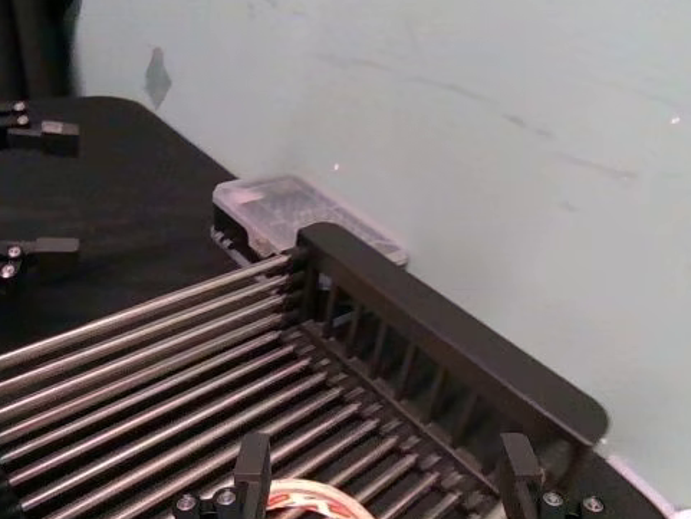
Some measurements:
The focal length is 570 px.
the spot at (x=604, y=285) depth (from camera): 0.326 m
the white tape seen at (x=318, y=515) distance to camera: 0.287 m
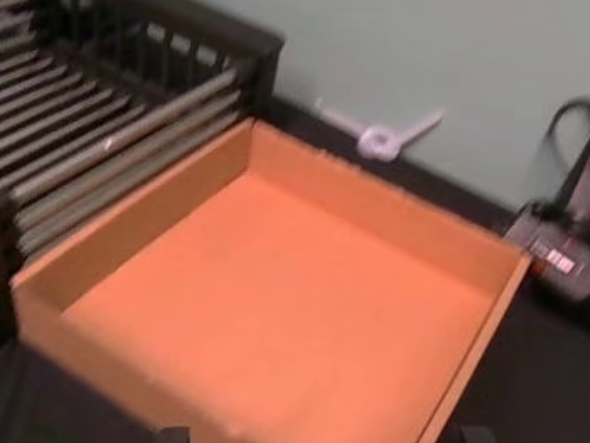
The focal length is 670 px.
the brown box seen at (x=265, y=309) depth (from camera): 0.367 m
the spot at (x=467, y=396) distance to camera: 0.342 m
